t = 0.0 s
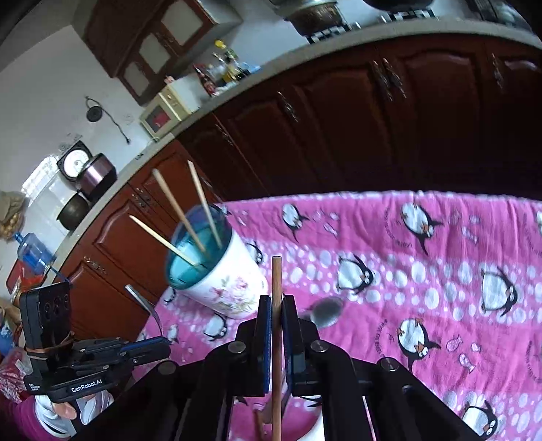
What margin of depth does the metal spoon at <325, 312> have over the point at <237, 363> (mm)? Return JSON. {"answer_mm": 186}
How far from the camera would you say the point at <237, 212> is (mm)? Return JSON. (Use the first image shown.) {"answer_mm": 456}
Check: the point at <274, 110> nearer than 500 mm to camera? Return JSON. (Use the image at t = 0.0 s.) {"answer": false}
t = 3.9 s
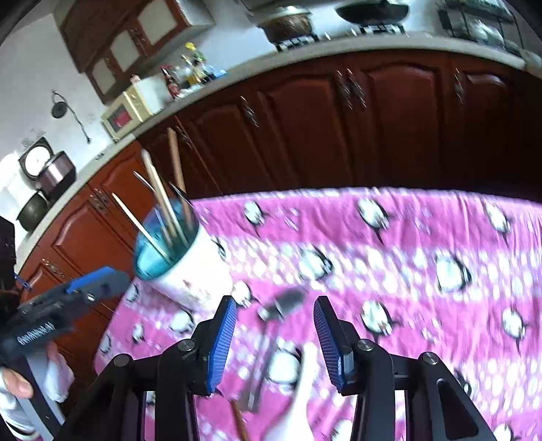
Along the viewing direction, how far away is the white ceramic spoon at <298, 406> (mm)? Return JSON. {"answer_mm": 173}
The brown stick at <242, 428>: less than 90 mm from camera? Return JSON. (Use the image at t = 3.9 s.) {"answer": false}
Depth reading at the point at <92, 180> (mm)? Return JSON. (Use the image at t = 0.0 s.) {"answer_mm": 945}
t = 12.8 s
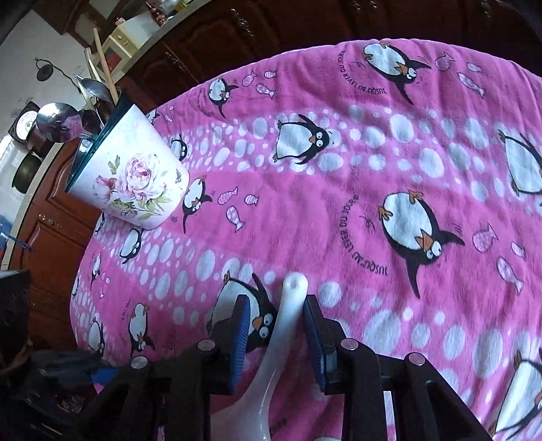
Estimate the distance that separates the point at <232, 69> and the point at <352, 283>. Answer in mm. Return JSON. {"answer_mm": 1015}
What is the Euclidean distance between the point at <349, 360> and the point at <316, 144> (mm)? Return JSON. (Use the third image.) {"answer_mm": 154}
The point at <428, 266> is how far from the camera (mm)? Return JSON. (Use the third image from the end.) {"answer_mm": 213}
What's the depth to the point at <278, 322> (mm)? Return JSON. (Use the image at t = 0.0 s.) {"answer_mm": 109}
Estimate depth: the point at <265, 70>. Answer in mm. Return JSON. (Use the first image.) {"answer_mm": 736}
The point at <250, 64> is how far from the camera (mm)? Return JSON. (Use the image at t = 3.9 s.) {"answer_mm": 707}
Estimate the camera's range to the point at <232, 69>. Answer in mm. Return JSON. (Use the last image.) {"answer_mm": 815}
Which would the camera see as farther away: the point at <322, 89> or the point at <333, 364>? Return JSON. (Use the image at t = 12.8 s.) {"answer": "point at <322, 89>"}
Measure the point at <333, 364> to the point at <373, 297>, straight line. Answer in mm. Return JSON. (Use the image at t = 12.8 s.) {"answer_mm": 48}
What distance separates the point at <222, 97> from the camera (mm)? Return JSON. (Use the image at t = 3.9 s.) {"answer_mm": 858}
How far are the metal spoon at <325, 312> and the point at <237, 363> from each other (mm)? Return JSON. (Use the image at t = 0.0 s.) {"answer_mm": 212}
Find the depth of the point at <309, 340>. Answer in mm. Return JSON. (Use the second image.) {"answer_mm": 233}
